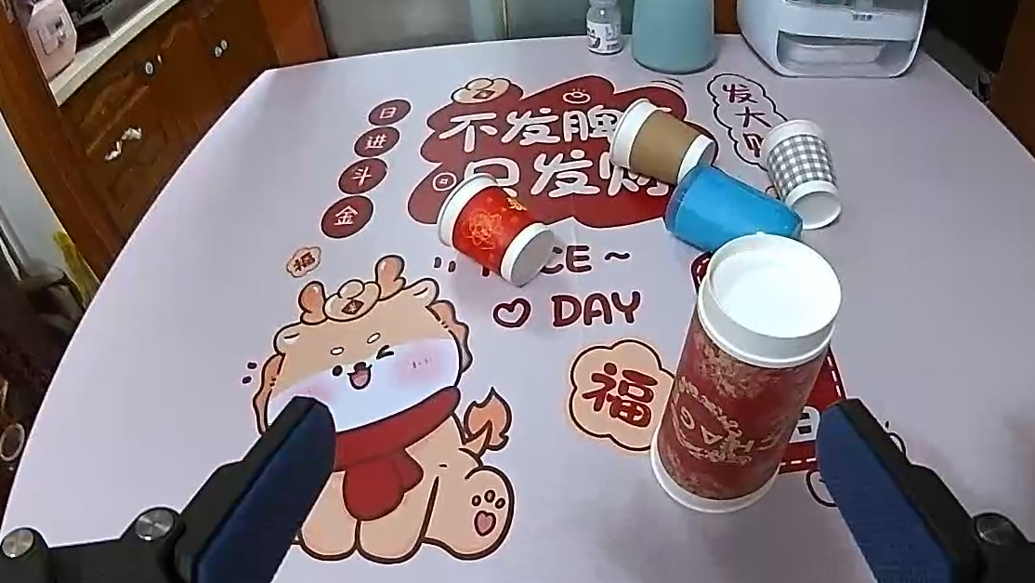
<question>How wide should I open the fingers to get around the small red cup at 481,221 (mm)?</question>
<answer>59</answer>
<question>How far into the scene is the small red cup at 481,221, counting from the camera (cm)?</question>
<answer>45.5</answer>
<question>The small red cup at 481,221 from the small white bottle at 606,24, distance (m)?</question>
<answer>0.442</answer>
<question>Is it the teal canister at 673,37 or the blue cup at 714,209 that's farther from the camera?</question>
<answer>teal canister</answer>
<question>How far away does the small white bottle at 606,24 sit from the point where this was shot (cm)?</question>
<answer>76.5</answer>
